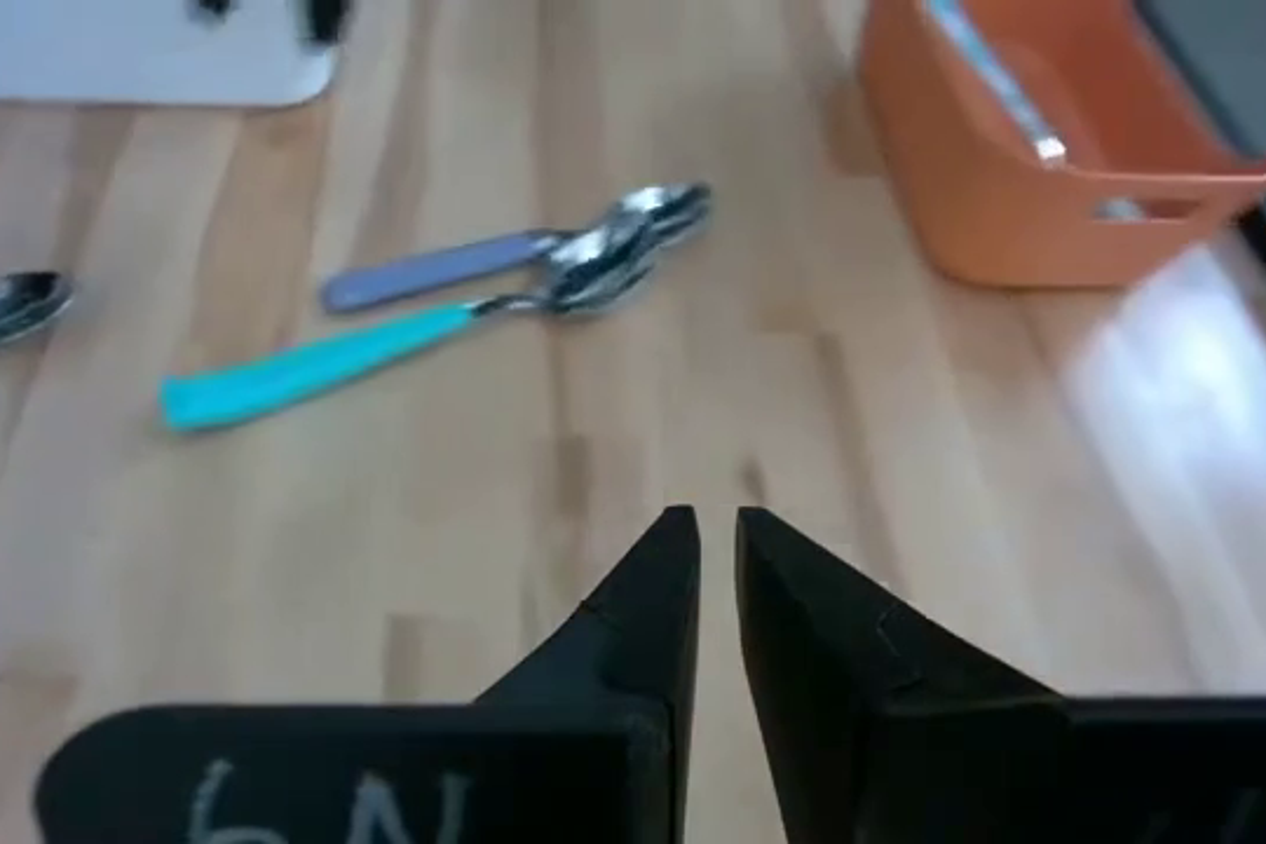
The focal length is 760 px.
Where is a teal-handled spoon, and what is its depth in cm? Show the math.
Position in the image: (212, 399)
Endpoints: (168, 425), (654, 245)
Size in pixels = √((654 - 168)² + (425 - 245)²) = 518 px
Real size ≈ 19.2 cm
Distance = focal length × real size / size in pixels = 760 × 19.2 / 518 = 28.2 cm
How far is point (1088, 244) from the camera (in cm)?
31.2
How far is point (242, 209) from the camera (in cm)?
32.3
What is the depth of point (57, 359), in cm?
27.7
